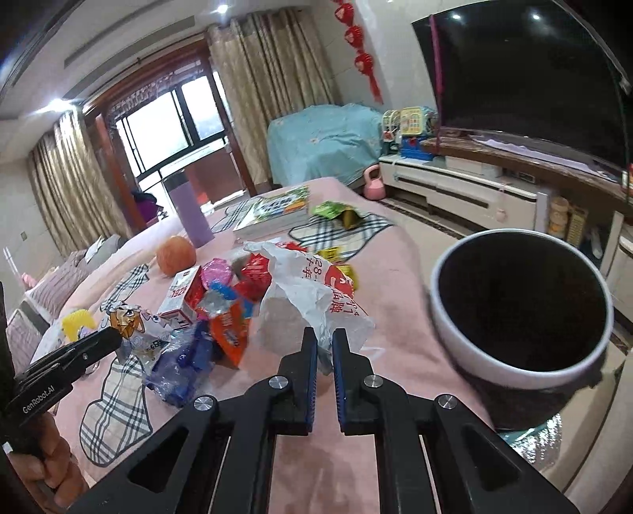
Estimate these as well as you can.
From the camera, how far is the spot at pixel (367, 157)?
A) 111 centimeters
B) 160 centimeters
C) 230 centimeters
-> B
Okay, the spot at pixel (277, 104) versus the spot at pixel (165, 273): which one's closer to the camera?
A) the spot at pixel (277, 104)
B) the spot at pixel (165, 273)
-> B
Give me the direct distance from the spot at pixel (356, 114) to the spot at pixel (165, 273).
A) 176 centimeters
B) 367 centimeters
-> A
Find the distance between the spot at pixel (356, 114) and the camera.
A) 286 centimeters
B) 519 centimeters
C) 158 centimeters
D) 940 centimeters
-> C
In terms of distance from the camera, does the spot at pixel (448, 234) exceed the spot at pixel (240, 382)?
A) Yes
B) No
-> A
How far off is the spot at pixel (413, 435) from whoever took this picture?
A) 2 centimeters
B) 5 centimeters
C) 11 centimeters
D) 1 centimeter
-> B
